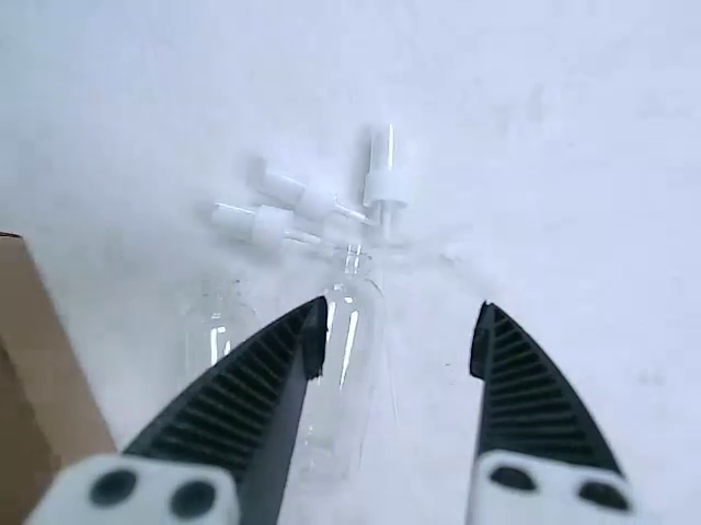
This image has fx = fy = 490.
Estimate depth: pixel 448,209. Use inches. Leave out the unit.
11.9
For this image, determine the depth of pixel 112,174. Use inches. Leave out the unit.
11.5
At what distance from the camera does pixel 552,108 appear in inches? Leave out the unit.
12.3
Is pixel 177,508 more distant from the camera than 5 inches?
no
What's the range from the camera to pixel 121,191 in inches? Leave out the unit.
11.5
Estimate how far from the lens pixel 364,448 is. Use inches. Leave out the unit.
11.2
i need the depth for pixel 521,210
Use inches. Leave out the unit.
12.0
